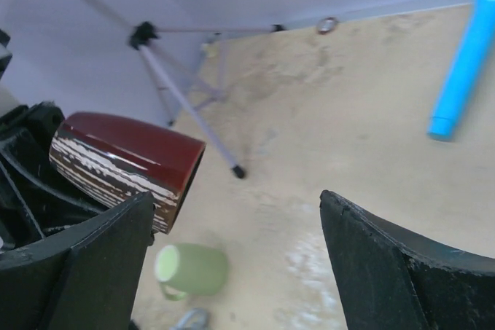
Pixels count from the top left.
Which vertical line of a 3x3 composition grid lies farther from the brown mug at (121, 156): left or right?
right

With a depth crop keeping only points closer than some threshold, which of the brown mug at (121, 156) or the green mug at (192, 266) could be kept while the other is removed?
the brown mug

From the point of view of a person staring straight into this camera, is the brown mug at (121, 156) toward their left or right?
right

